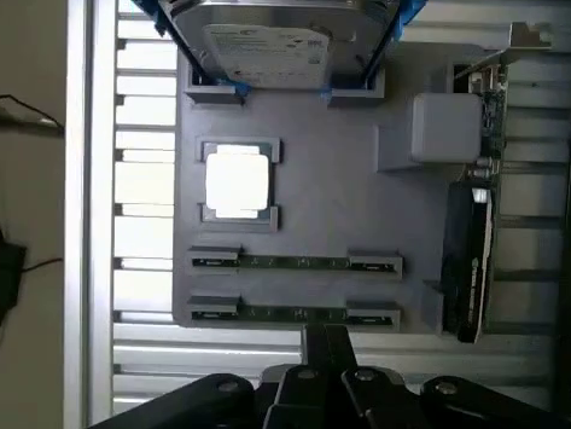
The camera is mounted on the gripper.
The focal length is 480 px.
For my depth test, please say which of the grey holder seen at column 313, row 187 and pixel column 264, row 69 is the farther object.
the grey holder seen at column 313, row 187
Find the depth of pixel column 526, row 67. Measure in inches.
13.2 in
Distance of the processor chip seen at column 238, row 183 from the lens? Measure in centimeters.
32.2 cm
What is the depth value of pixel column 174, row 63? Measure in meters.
0.340 m
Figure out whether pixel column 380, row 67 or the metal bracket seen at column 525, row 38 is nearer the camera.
the metal bracket seen at column 525, row 38
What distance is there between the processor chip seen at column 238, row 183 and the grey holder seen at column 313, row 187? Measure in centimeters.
5.3 cm
